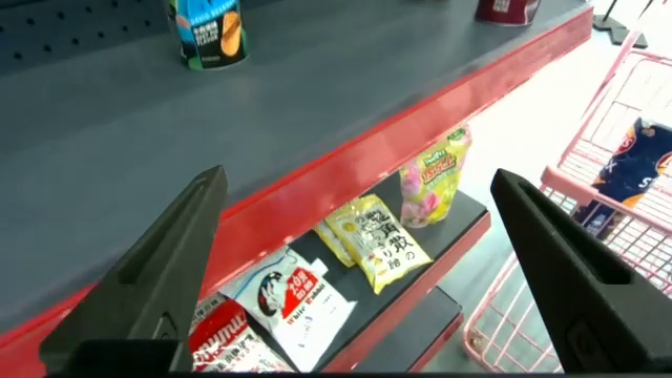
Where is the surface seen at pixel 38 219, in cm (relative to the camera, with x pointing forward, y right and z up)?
(20.2, -17.9, -1.4)

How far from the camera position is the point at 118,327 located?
6.7 cm

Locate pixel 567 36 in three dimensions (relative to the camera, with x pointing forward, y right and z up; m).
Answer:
(0.429, 0.292, 0.203)

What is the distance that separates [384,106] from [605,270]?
8.40 inches

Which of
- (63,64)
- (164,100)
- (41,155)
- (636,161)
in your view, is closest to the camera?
(41,155)

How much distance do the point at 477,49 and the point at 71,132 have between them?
0.378 meters

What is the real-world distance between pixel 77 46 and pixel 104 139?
0.182 metres

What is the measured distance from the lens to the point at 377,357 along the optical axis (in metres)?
0.896

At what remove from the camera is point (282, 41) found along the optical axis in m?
0.378

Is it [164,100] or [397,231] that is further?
[397,231]

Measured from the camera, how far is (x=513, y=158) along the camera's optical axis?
5.415 ft

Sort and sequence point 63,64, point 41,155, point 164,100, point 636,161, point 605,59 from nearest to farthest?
point 41,155 → point 164,100 → point 63,64 → point 636,161 → point 605,59

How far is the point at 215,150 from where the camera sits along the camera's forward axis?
0.242 meters

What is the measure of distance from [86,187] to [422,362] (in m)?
0.912

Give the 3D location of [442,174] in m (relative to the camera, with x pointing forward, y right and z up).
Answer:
(0.657, 0.203, 0.041)

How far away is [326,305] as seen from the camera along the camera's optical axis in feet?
1.861

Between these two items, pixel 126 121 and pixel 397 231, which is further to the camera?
pixel 397 231

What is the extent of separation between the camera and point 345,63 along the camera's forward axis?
1.102ft

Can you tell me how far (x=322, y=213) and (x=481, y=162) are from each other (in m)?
1.549

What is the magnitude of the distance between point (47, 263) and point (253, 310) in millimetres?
390

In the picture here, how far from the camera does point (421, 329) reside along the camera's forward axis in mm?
942

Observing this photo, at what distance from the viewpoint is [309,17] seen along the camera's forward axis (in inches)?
17.15

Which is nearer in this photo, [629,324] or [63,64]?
[629,324]
